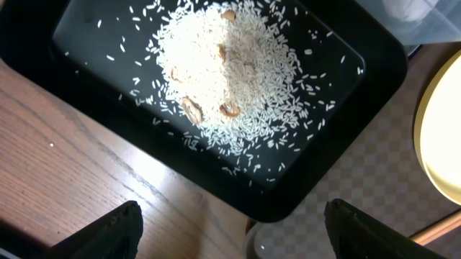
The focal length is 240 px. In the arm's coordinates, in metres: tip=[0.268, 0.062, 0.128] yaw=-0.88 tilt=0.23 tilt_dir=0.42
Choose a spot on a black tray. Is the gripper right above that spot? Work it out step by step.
Black tray: at (90, 89)
Where the gripper would land: (222, 132)
Offset right in the image ≈ -0.120 m
Offset up in the image ≈ 0.041 m
Image right, in the arm's axes = (cos(yaw), sin(yaw)) = (cos(-0.88), sin(-0.88)) = (0.637, -0.771)
Image up, in the arm's axes = (-sin(yaw), cos(yaw)) = (0.771, 0.637)
Move = offset right × image right + offset up × image up = -0.120 × (0.637, -0.771) + 0.041 × (0.771, 0.637) = (-0.045, 0.119) m
New position = tip + move = (0.268, 0.062) + (-0.045, 0.119) = (0.223, 0.181) m
Distance to move = √((-0.045)² + 0.119²) = 0.127 m
Lined up (within 0.02 m)? 0.127 ≥ 0.02, so no
